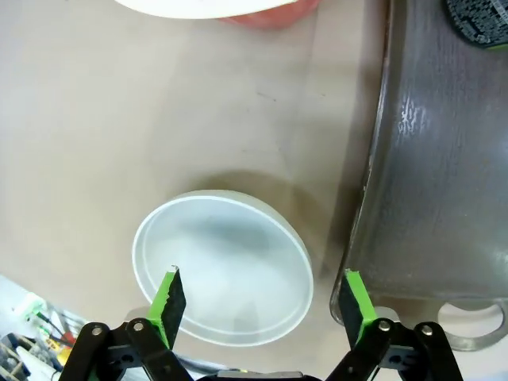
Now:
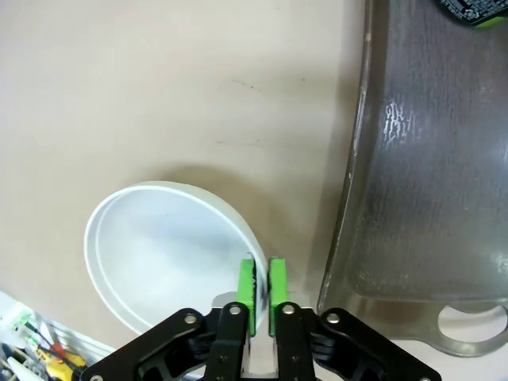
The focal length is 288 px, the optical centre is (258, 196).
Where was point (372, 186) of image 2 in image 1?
[383, 194]
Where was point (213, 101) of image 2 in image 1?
[238, 112]
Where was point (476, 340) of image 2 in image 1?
[473, 335]
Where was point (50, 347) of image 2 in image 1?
[61, 336]
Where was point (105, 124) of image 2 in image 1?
[131, 129]
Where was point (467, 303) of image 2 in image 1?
[465, 301]
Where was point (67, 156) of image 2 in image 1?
[92, 159]
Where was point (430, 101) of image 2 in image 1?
[439, 117]
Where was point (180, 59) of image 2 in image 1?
[206, 71]
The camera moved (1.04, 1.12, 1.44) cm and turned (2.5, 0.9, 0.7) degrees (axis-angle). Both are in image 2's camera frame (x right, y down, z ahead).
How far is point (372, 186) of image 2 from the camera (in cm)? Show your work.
Same point in image 1: (383, 194)
Lens distortion: too large to triangulate
Estimated depth ≈ 15.9 cm
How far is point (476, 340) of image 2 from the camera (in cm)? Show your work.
Same point in image 1: (473, 335)
Lens distortion: too large to triangulate
Estimated depth ≈ 19.2 cm
